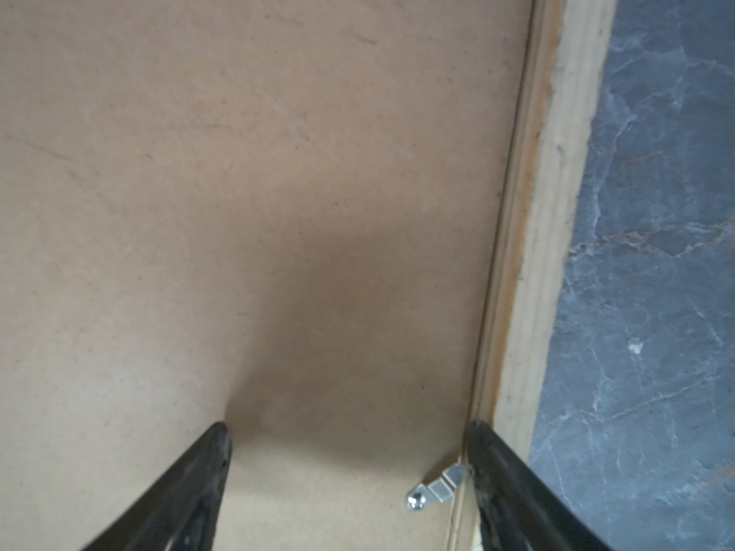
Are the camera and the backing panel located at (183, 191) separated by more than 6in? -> no
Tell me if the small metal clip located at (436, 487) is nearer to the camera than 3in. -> no
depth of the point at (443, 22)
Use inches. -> 3.5in
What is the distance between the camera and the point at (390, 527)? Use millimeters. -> 116mm
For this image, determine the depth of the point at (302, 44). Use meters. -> 0.084m
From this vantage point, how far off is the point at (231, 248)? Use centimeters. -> 9.2cm
